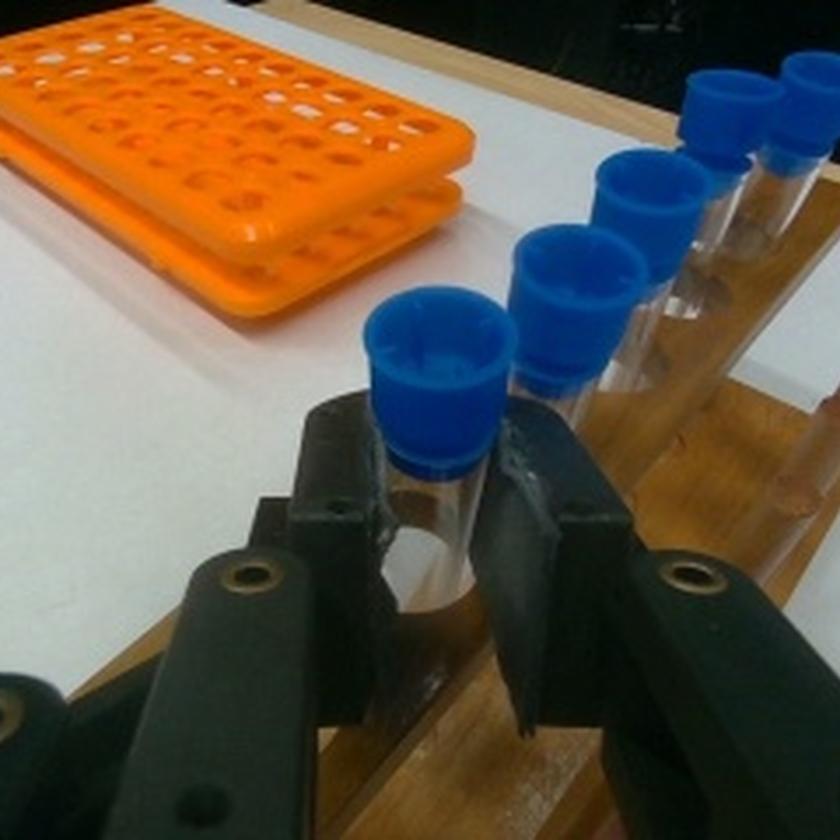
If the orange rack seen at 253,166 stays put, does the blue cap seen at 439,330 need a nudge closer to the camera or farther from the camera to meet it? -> farther
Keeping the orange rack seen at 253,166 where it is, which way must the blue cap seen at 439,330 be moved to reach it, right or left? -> left
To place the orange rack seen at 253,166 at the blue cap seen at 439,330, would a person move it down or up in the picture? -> down
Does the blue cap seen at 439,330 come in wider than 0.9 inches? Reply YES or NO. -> NO
